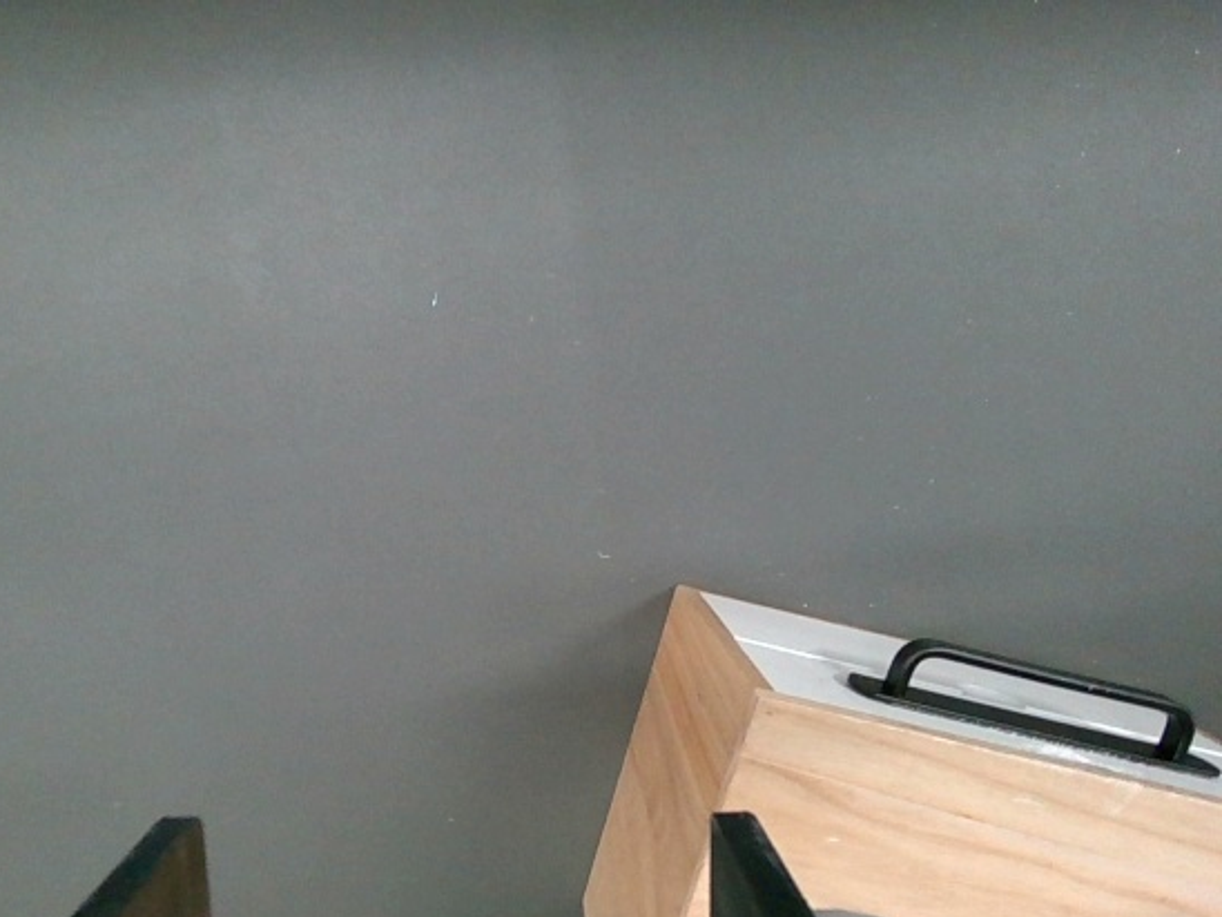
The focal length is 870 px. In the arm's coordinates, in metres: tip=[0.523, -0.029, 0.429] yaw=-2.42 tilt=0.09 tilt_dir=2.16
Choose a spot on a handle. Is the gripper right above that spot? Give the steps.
Handle: at (917, 652)
Spot straight below the gripper: (507, 526)
Gap right in the image ≈ 0.217 m
Gap up in the image ≈ -0.047 m
Image right, in the arm's axes = (cos(yaw), sin(yaw)) = (cos(-2.42), sin(-2.42)) = (-0.751, -0.661)
Image up, in the arm's axes = (-sin(yaw), cos(yaw)) = (0.661, -0.751)
Move = gap right × image right + gap up × image up = 0.217 × (-0.751, -0.661) + (-0.047) × (0.661, -0.751) = (-0.194, -0.108) m
Goal = tip + move = (0.523, -0.029) + (-0.194, -0.108) = (0.329, -0.137) m
Length of the move = √((-0.194)² + (-0.108)²) = 0.222 m
Lined up (within 0.02 m)? 0.222 ≥ 0.02, so no
